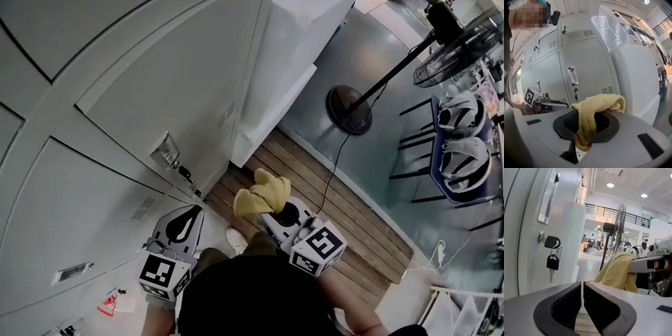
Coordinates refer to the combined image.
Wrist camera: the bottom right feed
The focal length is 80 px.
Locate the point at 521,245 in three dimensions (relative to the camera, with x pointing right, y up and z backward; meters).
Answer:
(-0.091, 0.007, -0.094)

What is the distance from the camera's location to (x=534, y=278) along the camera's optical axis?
131 millimetres

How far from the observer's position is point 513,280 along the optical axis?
90 millimetres

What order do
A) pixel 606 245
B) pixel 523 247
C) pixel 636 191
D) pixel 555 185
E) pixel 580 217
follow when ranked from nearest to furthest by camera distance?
1. pixel 523 247
2. pixel 555 185
3. pixel 580 217
4. pixel 606 245
5. pixel 636 191

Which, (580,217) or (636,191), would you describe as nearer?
(580,217)

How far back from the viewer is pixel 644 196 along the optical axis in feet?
13.83

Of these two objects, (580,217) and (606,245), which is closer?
(580,217)

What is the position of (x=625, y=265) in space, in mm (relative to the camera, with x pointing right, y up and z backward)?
(85, -31, -181)

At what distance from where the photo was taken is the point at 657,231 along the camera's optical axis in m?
4.35

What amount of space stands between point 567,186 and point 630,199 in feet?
20.25

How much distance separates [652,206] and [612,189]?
119.86 inches

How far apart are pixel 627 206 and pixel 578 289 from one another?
6.16 metres

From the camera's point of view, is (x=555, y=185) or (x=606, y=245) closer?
(x=555, y=185)

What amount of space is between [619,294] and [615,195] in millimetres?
6115

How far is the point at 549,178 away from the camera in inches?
3.74

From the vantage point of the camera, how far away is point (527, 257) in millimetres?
101

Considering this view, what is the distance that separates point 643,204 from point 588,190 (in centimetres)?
387.2

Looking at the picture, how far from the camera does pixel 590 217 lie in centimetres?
510.8

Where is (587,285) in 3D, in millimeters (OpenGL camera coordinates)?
(0, -41, -97)

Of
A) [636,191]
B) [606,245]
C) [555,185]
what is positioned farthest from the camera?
[636,191]

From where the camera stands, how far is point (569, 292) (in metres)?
0.08

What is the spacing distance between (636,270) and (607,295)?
13.4 cm

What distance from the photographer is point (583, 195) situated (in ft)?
14.36
